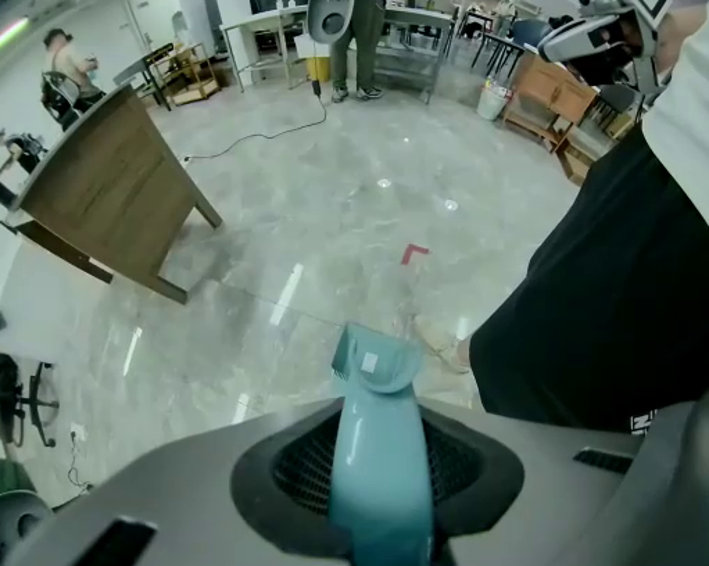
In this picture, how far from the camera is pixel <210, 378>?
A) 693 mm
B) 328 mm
A
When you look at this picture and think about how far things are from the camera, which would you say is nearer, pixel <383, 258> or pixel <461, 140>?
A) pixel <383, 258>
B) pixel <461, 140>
A
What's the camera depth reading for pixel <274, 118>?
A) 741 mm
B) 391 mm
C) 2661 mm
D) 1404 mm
D
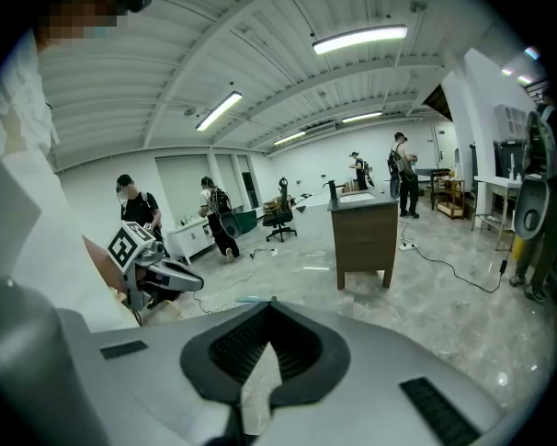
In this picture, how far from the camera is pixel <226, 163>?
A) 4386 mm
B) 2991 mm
A
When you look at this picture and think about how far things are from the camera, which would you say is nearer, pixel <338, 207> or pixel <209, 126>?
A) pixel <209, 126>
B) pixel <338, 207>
B
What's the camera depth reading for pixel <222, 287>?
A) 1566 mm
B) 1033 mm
A
